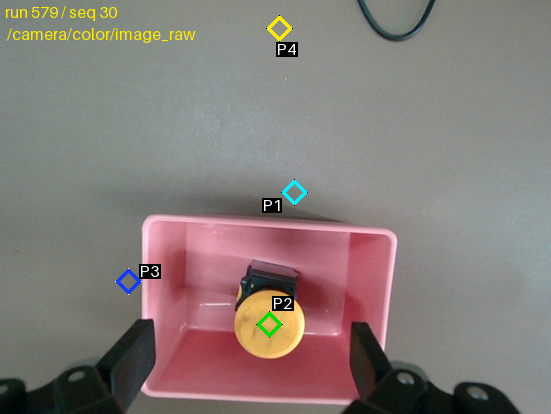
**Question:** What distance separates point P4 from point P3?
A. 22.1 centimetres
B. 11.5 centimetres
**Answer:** A. 22.1 centimetres

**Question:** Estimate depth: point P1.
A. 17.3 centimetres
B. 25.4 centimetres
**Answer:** B. 25.4 centimetres

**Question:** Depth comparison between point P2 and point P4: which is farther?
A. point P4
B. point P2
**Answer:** A. point P4

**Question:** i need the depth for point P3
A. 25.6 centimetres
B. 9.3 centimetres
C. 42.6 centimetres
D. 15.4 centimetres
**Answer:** A. 25.6 centimetres

